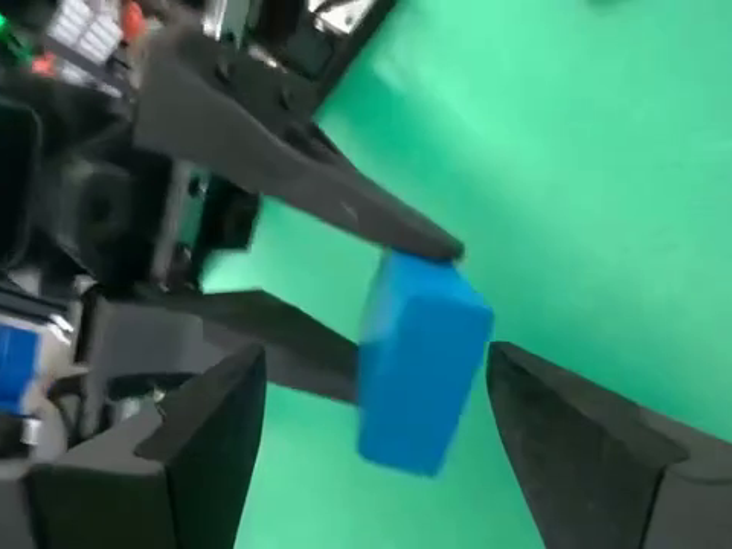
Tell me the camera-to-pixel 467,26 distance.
The depth is 345 mm.
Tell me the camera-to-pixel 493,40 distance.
The depth is 324 mm.
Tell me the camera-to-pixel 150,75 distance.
The depth is 105 mm.
